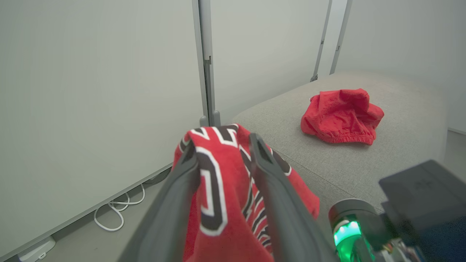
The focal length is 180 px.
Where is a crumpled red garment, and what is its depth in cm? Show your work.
Location: (340, 115)
Edges: (305, 113), (382, 117)
Size in the image = sqrt((382 - 305)^2 + (117 - 113)^2) = 77 px
True size ≈ 18.6 cm
Distance = focal length * true size / size in the image = 180 * 18.6 / 77 = 43.5 cm
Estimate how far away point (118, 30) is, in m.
0.488
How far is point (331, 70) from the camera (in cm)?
142.1
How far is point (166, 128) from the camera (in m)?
0.715
